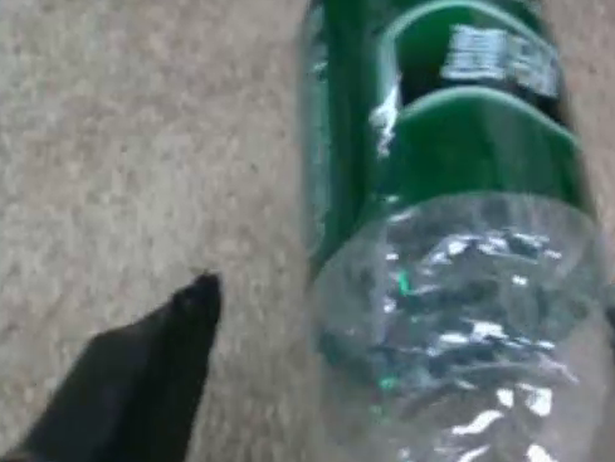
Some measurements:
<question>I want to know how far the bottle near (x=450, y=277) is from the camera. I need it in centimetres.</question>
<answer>Roughly 10.5 centimetres from the viewpoint.</answer>
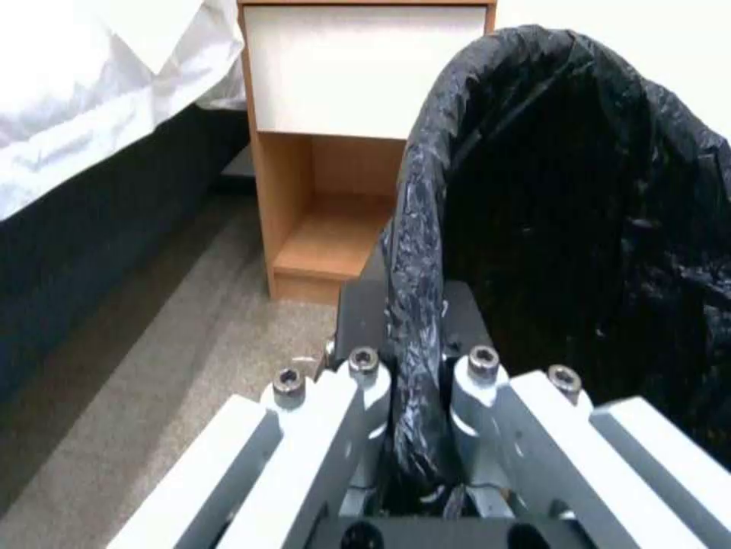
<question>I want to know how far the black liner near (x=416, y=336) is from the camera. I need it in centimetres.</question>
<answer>Roughly 9.5 centimetres from the viewpoint.</answer>
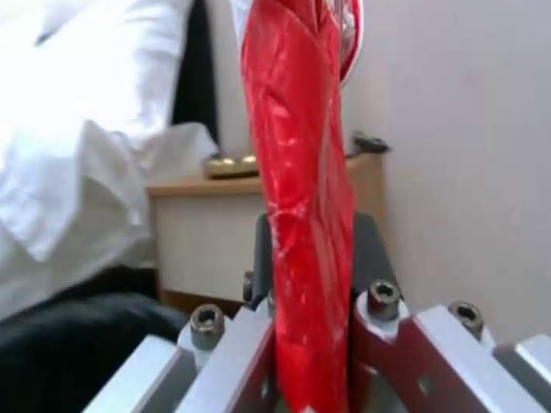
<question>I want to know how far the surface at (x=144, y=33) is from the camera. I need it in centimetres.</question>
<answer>Roughly 97.5 centimetres from the viewpoint.</answer>
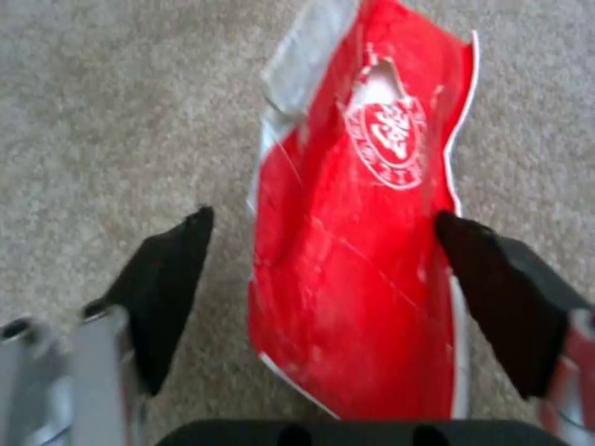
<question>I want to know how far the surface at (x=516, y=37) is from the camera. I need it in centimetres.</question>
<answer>Roughly 19.4 centimetres from the viewpoint.</answer>
